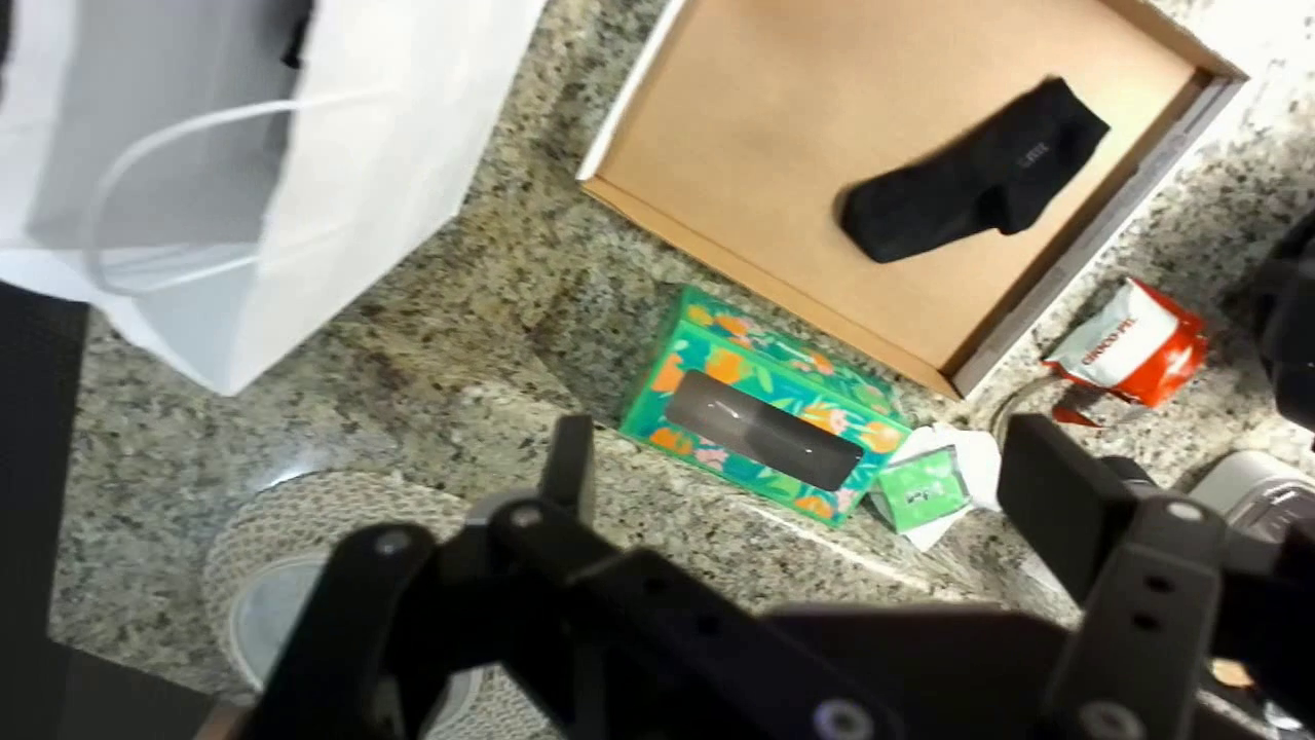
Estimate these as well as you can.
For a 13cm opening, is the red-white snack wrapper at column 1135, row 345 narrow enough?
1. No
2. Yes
2
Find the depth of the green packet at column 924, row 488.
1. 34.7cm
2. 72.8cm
2
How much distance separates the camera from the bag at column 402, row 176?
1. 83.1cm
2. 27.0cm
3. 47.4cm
3
